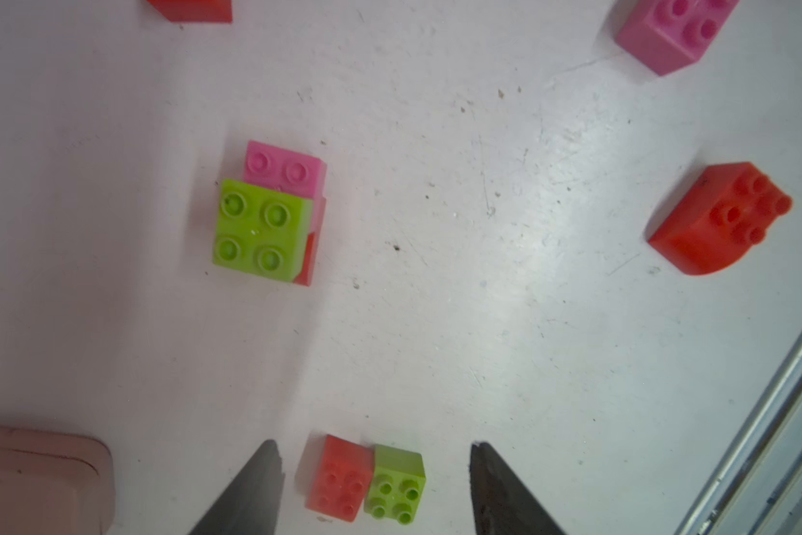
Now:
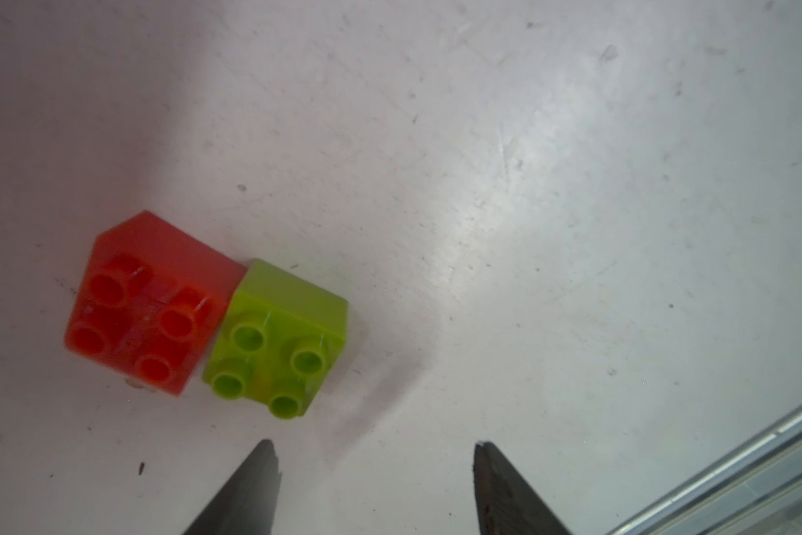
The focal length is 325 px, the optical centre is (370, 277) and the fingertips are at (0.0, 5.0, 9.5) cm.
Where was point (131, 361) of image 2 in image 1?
[338, 507]
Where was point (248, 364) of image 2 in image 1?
[387, 500]
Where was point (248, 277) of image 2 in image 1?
[376, 456]
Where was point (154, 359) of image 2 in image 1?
[347, 505]
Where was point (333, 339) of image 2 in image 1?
[421, 481]
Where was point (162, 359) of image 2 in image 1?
[350, 504]
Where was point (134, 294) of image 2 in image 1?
[337, 478]
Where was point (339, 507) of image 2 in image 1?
out of view
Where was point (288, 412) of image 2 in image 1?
[406, 521]
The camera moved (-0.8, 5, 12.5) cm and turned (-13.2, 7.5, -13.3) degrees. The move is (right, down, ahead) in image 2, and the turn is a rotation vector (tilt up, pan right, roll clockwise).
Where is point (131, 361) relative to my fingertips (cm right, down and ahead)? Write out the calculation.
In image 1: (338, 507)
Lens distortion: small
Corrected for the turn = (338, 507) rotated by (13.2, -7.5, 13.3) degrees = (261, 398)
Disparity in x = 261 - 131 = 130 px
Pixels from centre = 261 - 370 = -109 px
Depth = (focal length × move right - pixels from centre × move ahead) / disparity = (325 × (-0.8) - (-109) × 12.5) / 130 = (-260 - (-1362.5)) / 130 = 1102.5 / 130 = 8.5 cm
Right of the camera = (x - centre x) × depth / focal length = (131 - 370) × 8.5 / 325 = -6.3 cm
Down from the camera = (y - centre y) × depth / focal length = (361 - 277) × 8.5 / 325 = 2.2 cm
Offset = (right, down, depth) - fingertips = (-6.3, 2.2, 8.5) - (0.0, 5.0, 9.5) = (-6.3, -2.8, -1.0) cm
Between the fingers? no
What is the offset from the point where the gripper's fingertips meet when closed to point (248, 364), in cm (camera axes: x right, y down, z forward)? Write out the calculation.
In image 1: (387, 500)
Lens distortion: small, but non-square pixels can throw off triangulation
Depth by eye ≈ 8.8 cm
Right of the camera = (x - centre x) × depth / focal length = (248 - 370) × 8.8 / 325 = -3.3 cm
Down from the camera = (y - centre y) × depth / focal length = (364 - 277) × 8.8 / 325 = 2.4 cm
Offset = (right, down, depth) - fingertips = (-3.3, 2.4, 8.8) - (0.0, 5.0, 9.5) = (-3.3, -2.6, -0.7) cm
Between the fingers? no
